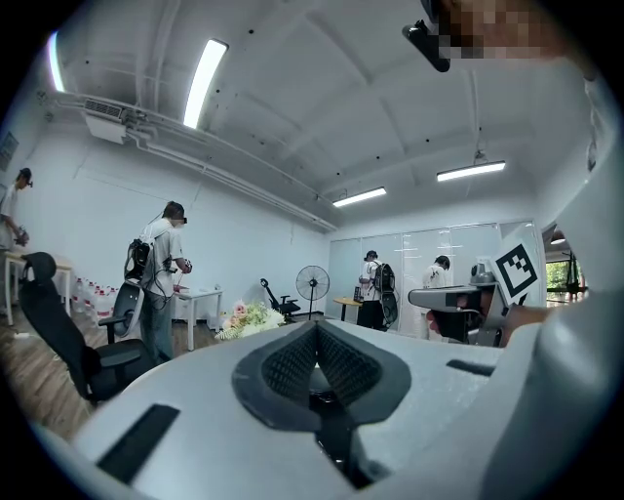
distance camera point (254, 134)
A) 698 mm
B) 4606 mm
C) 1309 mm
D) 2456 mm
D) 2456 mm

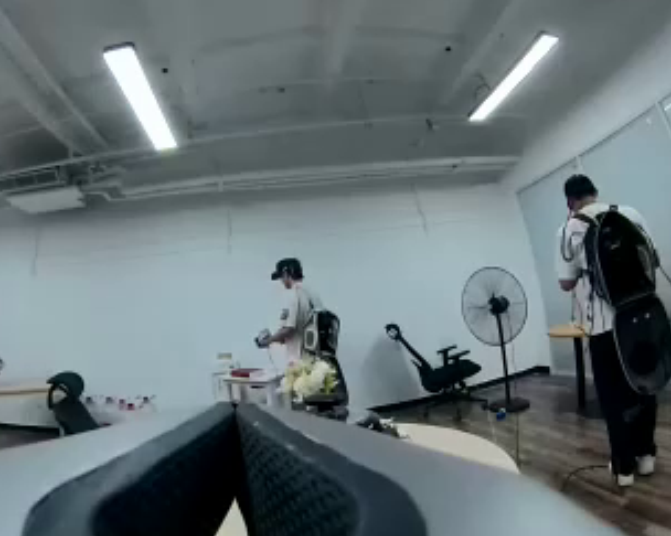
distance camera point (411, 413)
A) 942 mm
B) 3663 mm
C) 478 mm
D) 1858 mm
B) 3663 mm

